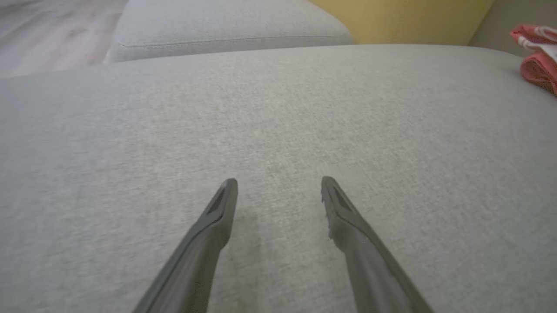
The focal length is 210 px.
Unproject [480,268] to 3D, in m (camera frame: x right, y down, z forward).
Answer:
(0.099, 0.050, 0.099)

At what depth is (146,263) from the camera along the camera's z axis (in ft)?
0.292

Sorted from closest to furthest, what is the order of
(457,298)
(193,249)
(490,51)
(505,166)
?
1. (193,249)
2. (457,298)
3. (505,166)
4. (490,51)

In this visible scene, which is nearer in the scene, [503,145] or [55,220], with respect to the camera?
[55,220]

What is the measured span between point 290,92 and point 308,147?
70 millimetres

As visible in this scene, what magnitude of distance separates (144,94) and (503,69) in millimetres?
472

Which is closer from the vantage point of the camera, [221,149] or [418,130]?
[221,149]

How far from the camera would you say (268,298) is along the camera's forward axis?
0.085 m

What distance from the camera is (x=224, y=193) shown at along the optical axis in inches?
3.59

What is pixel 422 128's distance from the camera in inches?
6.43

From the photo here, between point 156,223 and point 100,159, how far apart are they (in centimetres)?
6.2

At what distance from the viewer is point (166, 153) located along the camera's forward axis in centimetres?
13.0

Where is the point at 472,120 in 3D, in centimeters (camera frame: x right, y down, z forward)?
(16.9, -4.0, 17.8)

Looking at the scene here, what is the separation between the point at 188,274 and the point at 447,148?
179 millimetres

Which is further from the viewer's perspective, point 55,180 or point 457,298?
point 55,180

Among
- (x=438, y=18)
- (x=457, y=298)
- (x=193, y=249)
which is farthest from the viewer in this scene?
(x=438, y=18)

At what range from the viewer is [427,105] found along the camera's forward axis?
187mm

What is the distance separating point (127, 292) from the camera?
0.268 feet

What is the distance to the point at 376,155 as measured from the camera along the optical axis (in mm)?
140

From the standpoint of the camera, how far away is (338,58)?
10.19 inches

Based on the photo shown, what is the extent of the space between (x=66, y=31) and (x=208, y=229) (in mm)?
2041

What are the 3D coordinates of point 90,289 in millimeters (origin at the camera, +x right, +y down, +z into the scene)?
(-75, 50, 81)

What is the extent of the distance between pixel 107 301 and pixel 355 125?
0.170 metres
